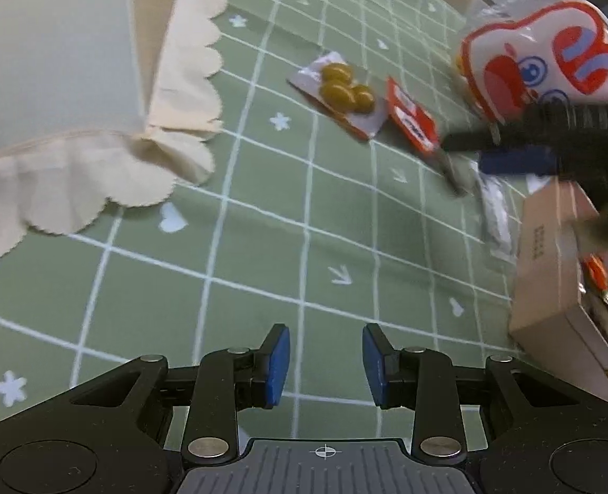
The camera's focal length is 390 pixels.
farther from lens, the scalloped cloth @ <32, 48> or the green checked tablecloth @ <270, 216>: the green checked tablecloth
the cardboard box @ <560, 290> camera distance: 0.263m
viewer distance to the big white-and-red rabbit-face bag @ <548, 52>: 0.339m
line length the green checked tablecloth @ <270, 216> to the scalloped cloth @ <32, 48>: 0.154m
